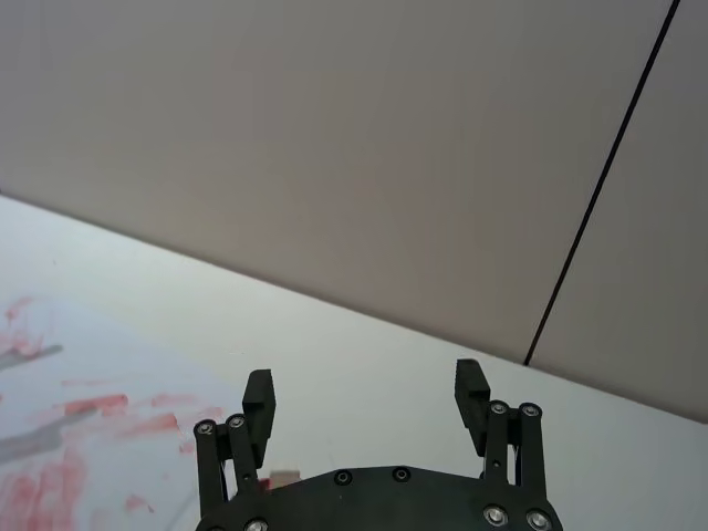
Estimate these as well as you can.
(1) From where the camera is, is the surface at column 585, row 362 the more distant one compared to the surface at column 242, row 437? Write 1 for yes and 0 for no.
Solution: 1
(2) between the surface at column 438, row 179 and the surface at column 71, row 396 which is further from camera
Solution: surface at column 438, row 179
(3) Camera-wise, the surface at column 6, row 409 or the surface at column 337, row 25, which is closer?
Solution: surface at column 6, row 409
